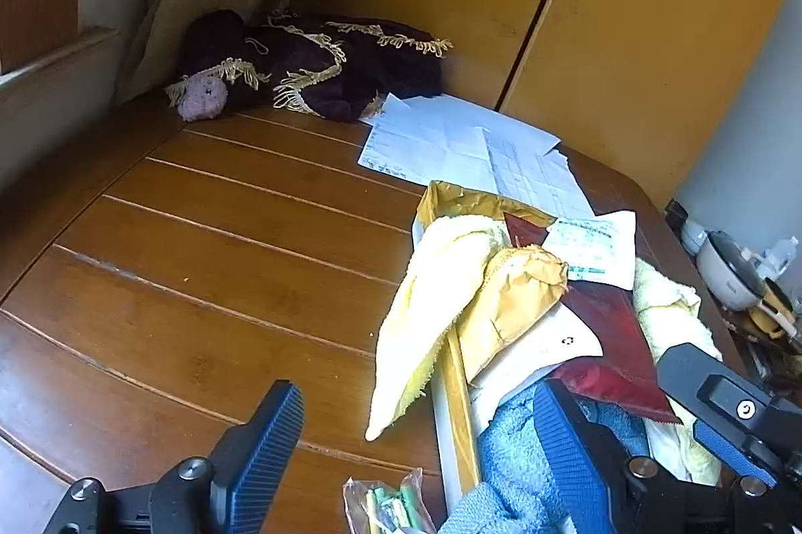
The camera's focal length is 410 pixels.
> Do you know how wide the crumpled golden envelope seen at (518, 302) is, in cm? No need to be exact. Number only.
3
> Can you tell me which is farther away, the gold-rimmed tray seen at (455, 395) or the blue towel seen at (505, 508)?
gold-rimmed tray
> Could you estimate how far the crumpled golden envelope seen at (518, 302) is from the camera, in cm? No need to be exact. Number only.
18
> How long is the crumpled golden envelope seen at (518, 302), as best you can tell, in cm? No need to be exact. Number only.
6
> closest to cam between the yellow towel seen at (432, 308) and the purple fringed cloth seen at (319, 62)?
yellow towel
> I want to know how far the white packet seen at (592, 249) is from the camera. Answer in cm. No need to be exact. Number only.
23
